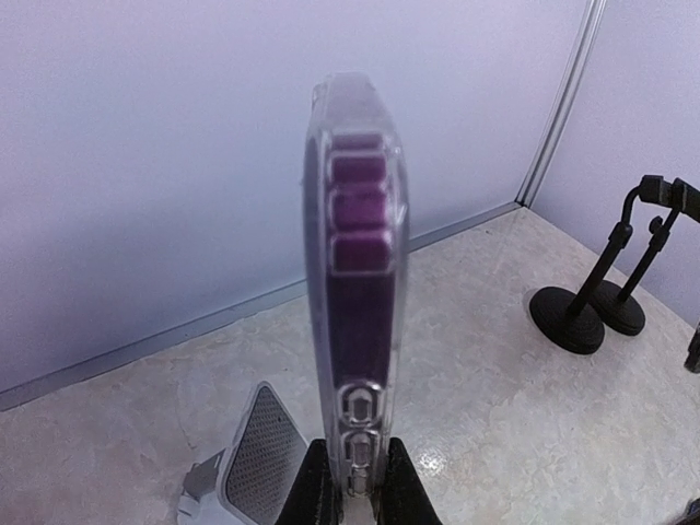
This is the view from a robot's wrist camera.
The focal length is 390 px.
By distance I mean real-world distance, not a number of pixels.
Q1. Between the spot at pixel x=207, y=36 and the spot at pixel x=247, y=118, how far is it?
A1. About 7.6 cm.

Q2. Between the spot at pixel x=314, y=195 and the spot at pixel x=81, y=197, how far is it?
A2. About 25.8 cm.

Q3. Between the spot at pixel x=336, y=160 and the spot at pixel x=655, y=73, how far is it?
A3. About 81.1 cm.

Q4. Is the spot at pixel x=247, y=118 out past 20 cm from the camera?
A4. Yes.

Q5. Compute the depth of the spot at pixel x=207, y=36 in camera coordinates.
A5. About 21.9 cm.

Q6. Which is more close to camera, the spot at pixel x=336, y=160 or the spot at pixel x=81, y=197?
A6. The spot at pixel x=336, y=160.

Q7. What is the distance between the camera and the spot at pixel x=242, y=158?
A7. About 29.7 cm.

